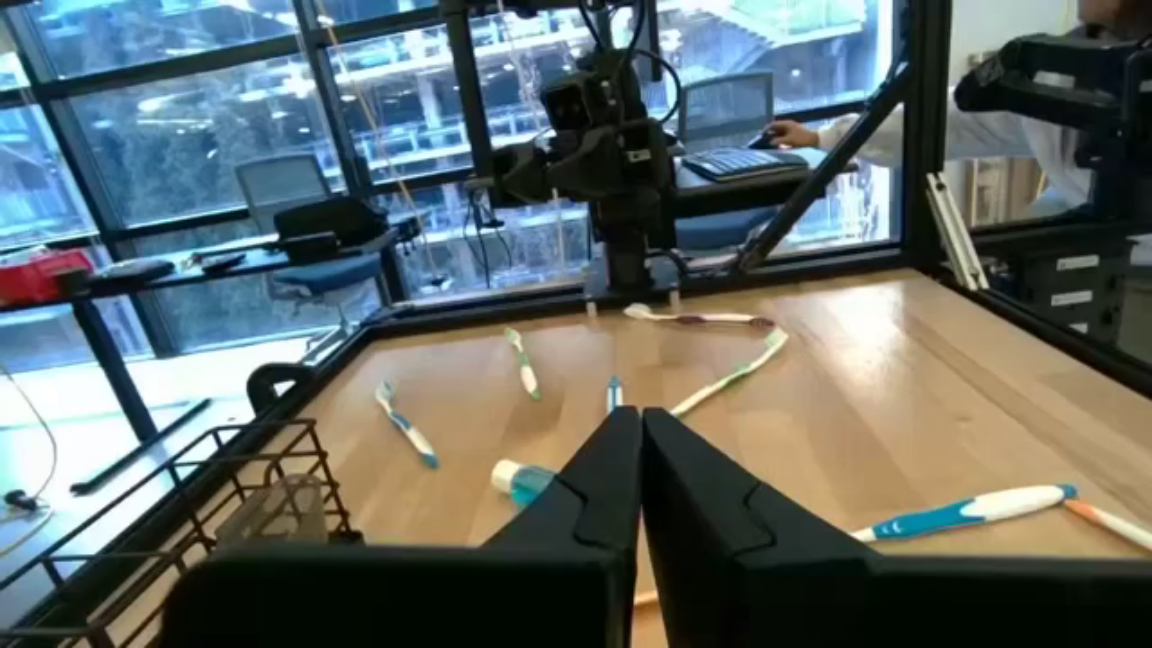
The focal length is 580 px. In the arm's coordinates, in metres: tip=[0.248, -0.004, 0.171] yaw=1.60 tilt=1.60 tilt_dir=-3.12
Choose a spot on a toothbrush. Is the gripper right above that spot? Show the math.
Toothbrush: at (1001, 504)
Going straight down, the gripper lands: below the picture
Gap right in the picture ≈ 0.203 m
Gap up in the picture ≈ 0.179 m
Picture right, in the arm's axes = (cos(yaw), sin(yaw)) = (cos(1.60), sin(1.60)) = (-0.029, 1.000)
Picture up, in the arm's axes = (-sin(yaw), cos(yaw)) = (-1.000, -0.029)
Move = gap right · picture right + gap up · picture up = 0.203 · (-0.029, 1.000) + 0.179 · (-1.000, -0.029) = (-0.185, 0.198) m
Goal = tip + move = (0.248, -0.004) + (-0.185, 0.198) = (0.063, 0.194) m
Distance to move = √((-0.185)² + 0.198²) = 0.271 m
Lined up (within 0.02 m)? 0.271 ≥ 0.02, so no
